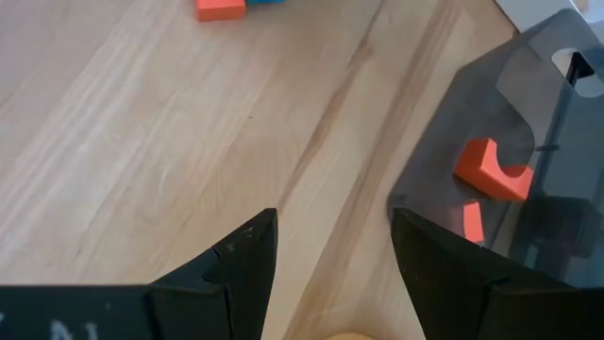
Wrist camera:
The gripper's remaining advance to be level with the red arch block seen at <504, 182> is 128 mm.
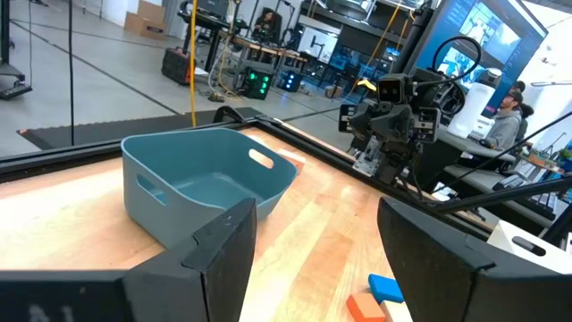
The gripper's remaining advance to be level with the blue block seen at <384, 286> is 174 mm.
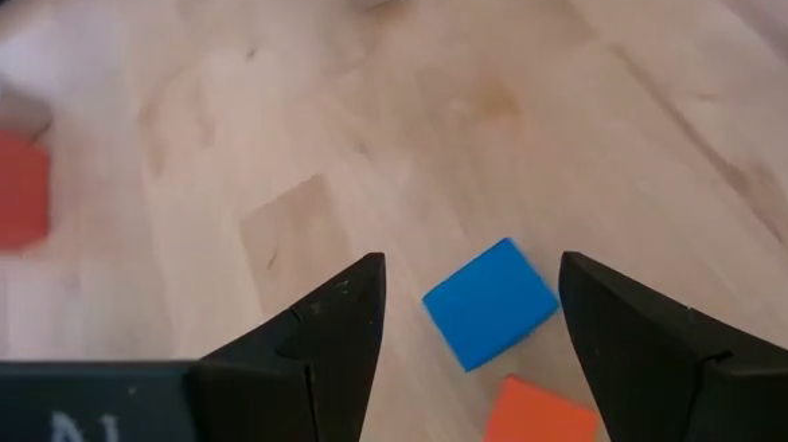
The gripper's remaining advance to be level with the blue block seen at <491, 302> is 26 mm.
